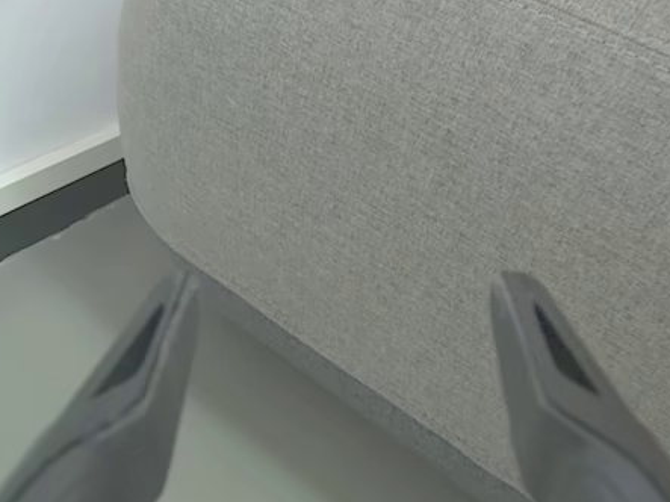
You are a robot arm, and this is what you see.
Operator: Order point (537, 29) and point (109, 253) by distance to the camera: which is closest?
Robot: point (537, 29)
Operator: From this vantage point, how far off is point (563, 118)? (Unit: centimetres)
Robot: 26.3 cm
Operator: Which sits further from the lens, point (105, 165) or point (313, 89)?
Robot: point (105, 165)
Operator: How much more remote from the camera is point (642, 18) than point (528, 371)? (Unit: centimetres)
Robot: 16.7 cm
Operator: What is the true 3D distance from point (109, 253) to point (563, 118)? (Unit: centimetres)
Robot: 39.3 cm
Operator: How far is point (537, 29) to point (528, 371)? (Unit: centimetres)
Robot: 20.8 cm
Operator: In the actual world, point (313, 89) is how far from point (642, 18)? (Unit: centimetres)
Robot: 13.2 cm
